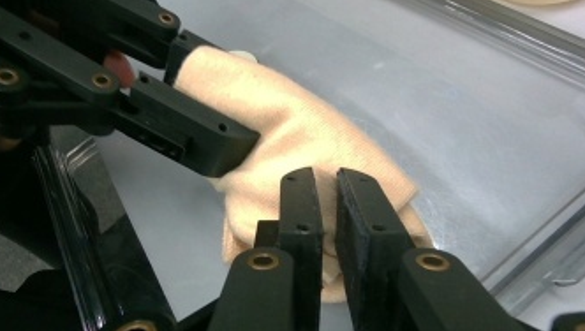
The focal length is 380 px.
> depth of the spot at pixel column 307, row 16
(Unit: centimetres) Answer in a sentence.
That's 20.1 centimeters.
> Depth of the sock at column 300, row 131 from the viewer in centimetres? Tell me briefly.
Looks like 9.8 centimeters.
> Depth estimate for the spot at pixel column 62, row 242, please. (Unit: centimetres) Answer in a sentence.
It's roughly 16.3 centimeters from the lens.
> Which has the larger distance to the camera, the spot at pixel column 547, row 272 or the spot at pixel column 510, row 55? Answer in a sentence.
The spot at pixel column 510, row 55 is the farther one.
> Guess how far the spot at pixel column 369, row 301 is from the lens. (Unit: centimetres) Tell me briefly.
Estimated at 7.2 centimeters.
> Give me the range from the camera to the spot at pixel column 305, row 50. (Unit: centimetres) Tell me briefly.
Roughly 18.7 centimeters.
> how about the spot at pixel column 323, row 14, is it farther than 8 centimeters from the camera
yes
